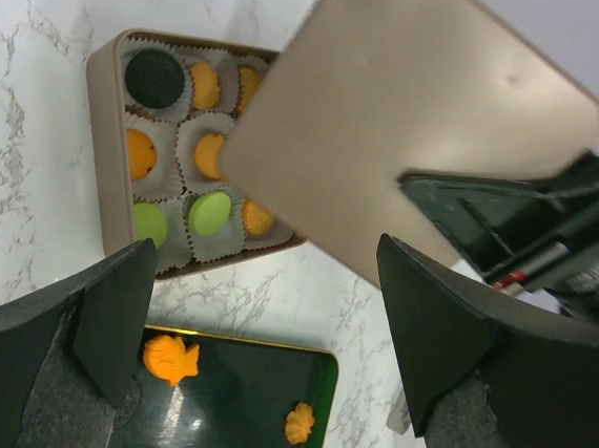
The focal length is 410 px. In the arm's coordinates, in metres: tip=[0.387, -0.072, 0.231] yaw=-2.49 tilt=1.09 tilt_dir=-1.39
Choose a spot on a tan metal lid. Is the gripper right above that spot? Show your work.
Tan metal lid: pixel (401, 78)
Where the gripper would land: (78, 228)
Gap right in the image ≈ 0.125 m
Gap up in the image ≈ 0.093 m
Image right, in the arm's axes = (cos(yaw), sin(yaw)) = (cos(-2.49), sin(-2.49)) = (-0.795, -0.606)
Image up, in the arm's axes = (-sin(yaw), cos(yaw)) = (0.606, -0.795)
Move = gap right · image right + gap up · image up = 0.125 · (-0.795, -0.606) + 0.093 · (0.606, -0.795) = (-0.043, -0.150) m
Target = tip + move = (0.387, -0.072) + (-0.043, -0.150) = (0.344, -0.222) m
Distance to move = √((-0.043)² + (-0.150)²) = 0.156 m
Lined up (within 0.02 m)? 0.156 ≥ 0.02, so no
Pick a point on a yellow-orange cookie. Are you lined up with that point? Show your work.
Yellow-orange cookie: pixel (205, 78)
Where the gripper would land: (78, 228)
Gap right in the image ≈ 0.097 m
Gap up in the image ≈ 0.130 m
Image right, in the arm's axes = (cos(yaw), sin(yaw)) = (cos(-2.49), sin(-2.49)) = (-0.795, -0.606)
Image up, in the arm's axes = (-sin(yaw), cos(yaw)) = (0.606, -0.795)
Move = gap right · image right + gap up · image up = 0.097 · (-0.795, -0.606) + 0.130 · (0.606, -0.795) = (0.002, -0.162) m
Target = tip + move = (0.387, -0.072) + (0.002, -0.162) = (0.389, -0.234) m
Distance to move = √(0.002² + (-0.162)²) = 0.162 m
Lined up (within 0.02 m)? 0.162 ≥ 0.02, so no
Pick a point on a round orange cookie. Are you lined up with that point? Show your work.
Round orange cookie: pixel (259, 219)
Where the gripper would land: (78, 228)
Gap right in the image ≈ 0.166 m
Gap up in the image ≈ 0.004 m
Image right, in the arm's axes = (cos(yaw), sin(yaw)) = (cos(-2.49), sin(-2.49)) = (-0.795, -0.606)
Image up, in the arm's axes = (-sin(yaw), cos(yaw)) = (0.606, -0.795)
Move = gap right · image right + gap up · image up = 0.166 · (-0.795, -0.606) + 0.004 · (0.606, -0.795) = (-0.130, -0.104) m
Target = tip + move = (0.387, -0.072) + (-0.130, -0.104) = (0.257, -0.176) m
Distance to move = √((-0.130)² + (-0.104)²) = 0.166 m
Lined up (within 0.02 m)? 0.166 ≥ 0.02, so no
